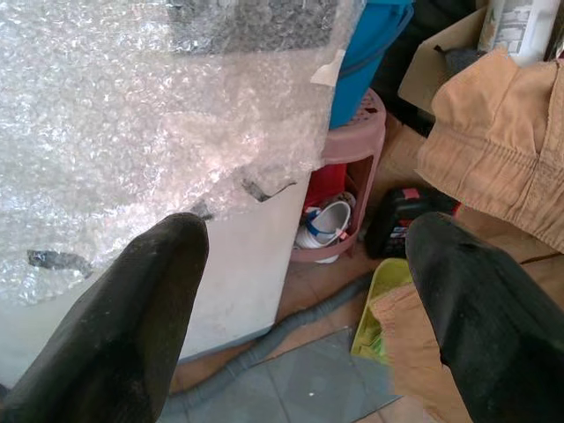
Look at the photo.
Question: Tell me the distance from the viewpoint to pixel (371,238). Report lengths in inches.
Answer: 40.3 inches or so.

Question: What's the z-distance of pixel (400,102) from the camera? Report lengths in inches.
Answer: It's about 35.3 inches away.

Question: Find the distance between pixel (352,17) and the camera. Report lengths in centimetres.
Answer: That's 33.7 centimetres.

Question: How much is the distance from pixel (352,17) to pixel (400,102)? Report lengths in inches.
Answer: Looks like 24.0 inches.

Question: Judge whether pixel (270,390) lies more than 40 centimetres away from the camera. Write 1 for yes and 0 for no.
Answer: 1

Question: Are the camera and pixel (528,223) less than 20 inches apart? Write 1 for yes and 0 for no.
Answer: 1

